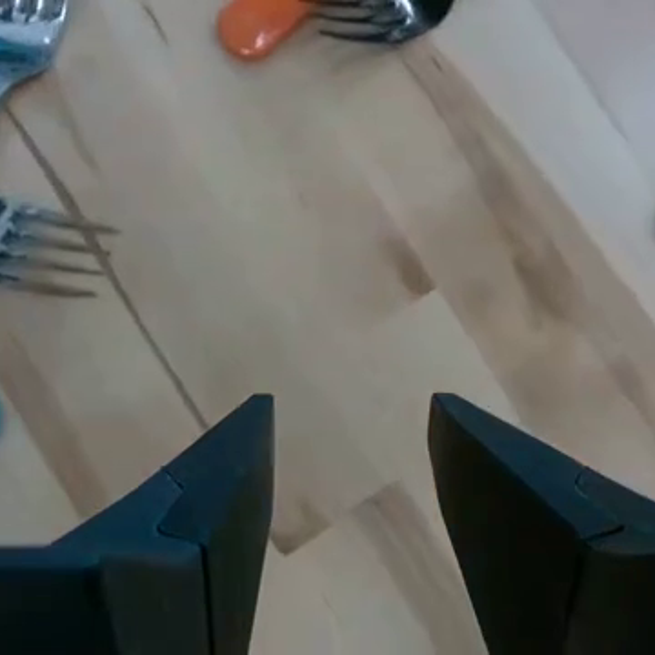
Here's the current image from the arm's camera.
<question>To aim straight at the orange-handled fork at <19, 30>, how far up or down in the gripper's own frame should the gripper travel (centimetres)? No need to be exact.</question>
<answer>8 cm up</answer>
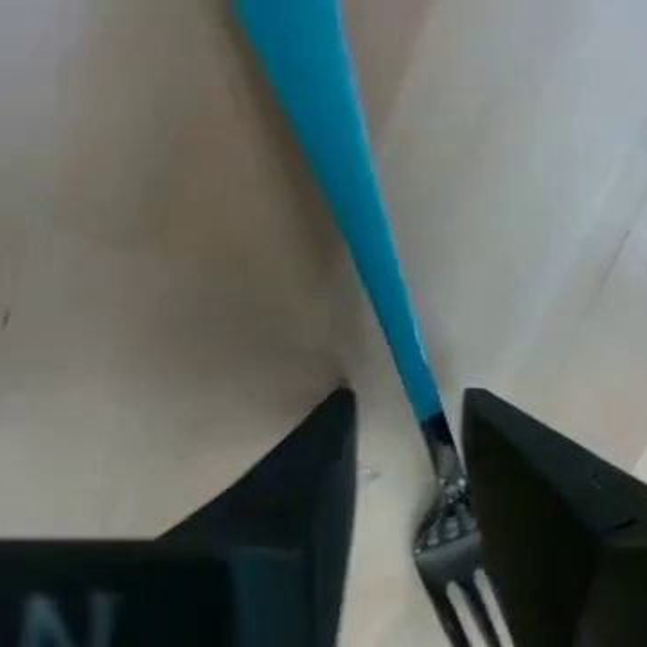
<question>To aim straight at the teal handle at <292, 27>, how far up or down in the gripper's own frame should the gripper travel (centimetres)? No need to be exact.</question>
<answer>6 cm up</answer>
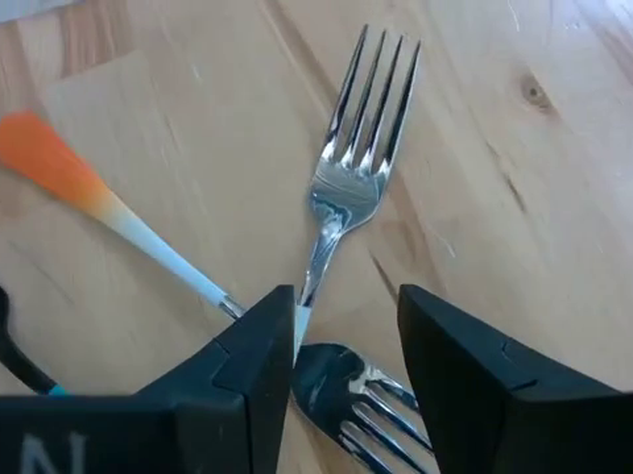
<question>To aim straight at the fork at <348, 186>, how far up or down in the gripper's own frame should the gripper travel (centimetres)? No need to be exact.</question>
<answer>2 cm up</answer>
